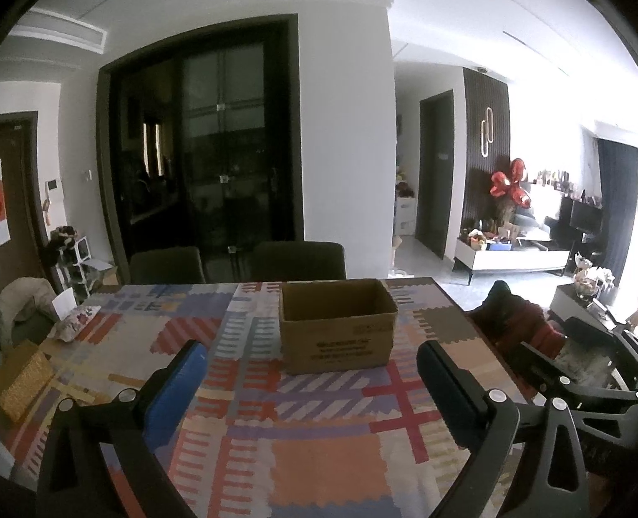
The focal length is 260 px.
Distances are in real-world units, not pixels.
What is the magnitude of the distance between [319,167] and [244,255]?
0.82 meters

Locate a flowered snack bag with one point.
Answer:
(75, 324)

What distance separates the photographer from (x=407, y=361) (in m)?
0.54

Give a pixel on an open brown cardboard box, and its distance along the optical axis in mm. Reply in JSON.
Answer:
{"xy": [336, 332], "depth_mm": 472}

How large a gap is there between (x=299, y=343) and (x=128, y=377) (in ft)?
1.47

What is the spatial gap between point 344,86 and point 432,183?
2.39 metres

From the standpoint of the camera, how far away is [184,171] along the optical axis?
1529 millimetres

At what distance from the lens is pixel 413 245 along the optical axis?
345.6cm

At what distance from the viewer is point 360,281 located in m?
0.60

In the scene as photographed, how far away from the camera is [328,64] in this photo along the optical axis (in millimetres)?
1243

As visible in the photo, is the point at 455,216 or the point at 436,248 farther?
the point at 436,248

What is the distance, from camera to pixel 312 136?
55.98 inches

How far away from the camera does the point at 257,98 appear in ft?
4.55

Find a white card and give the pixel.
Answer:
(64,303)

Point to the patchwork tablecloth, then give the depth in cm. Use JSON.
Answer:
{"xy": [324, 457], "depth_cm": 33.0}

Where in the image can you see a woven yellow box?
(21, 382)

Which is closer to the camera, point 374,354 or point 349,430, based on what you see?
point 349,430

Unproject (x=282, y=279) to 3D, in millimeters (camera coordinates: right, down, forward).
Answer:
(-140, 77, 982)

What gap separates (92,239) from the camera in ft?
4.95

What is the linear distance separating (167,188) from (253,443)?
1855 millimetres

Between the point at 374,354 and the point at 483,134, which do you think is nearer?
the point at 374,354

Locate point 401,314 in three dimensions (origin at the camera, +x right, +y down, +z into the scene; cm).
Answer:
(24.4, 16.2, 72.0)
